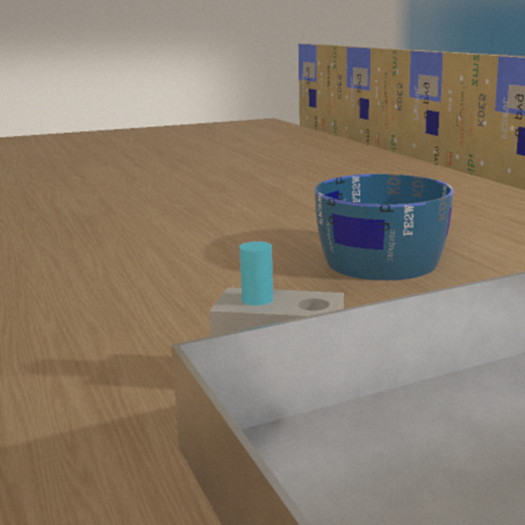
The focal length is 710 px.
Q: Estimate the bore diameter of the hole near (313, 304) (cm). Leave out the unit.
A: 2
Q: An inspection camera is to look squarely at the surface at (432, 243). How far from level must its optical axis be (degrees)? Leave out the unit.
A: 10
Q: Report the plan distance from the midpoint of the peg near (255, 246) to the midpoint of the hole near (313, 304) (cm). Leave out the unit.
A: 3
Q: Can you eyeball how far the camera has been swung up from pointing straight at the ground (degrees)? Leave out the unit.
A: 71
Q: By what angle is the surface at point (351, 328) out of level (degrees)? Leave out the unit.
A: 90
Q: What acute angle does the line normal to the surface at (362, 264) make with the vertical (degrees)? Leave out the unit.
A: 75
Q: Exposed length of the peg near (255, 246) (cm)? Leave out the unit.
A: 3
